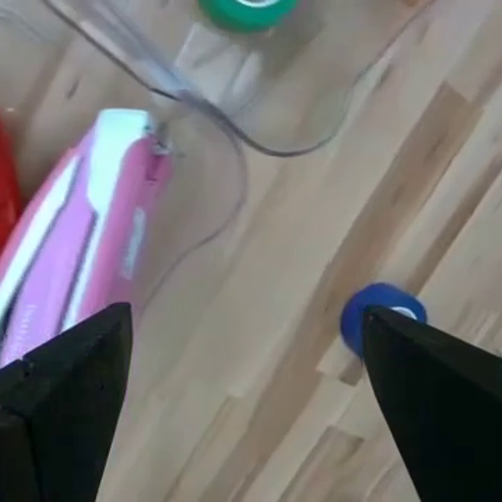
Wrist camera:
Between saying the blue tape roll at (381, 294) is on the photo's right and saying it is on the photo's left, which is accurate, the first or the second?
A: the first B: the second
A
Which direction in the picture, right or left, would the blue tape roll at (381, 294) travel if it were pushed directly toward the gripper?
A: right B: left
B
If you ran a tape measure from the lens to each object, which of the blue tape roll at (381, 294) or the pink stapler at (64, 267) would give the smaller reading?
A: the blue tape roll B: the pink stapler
B
